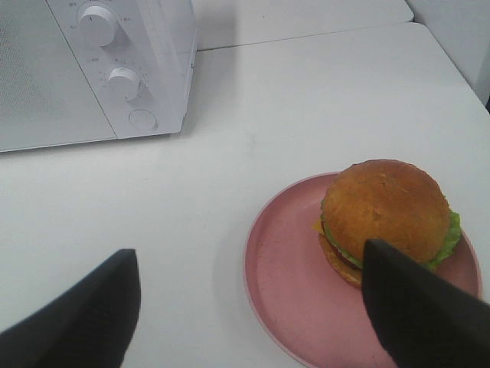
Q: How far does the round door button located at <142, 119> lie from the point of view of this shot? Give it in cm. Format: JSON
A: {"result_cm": 51.9}
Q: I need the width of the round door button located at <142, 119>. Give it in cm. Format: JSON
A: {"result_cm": 3.5}
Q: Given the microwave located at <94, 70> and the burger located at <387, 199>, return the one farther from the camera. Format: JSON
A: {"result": "microwave"}
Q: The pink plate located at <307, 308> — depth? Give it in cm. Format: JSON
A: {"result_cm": 35.3}
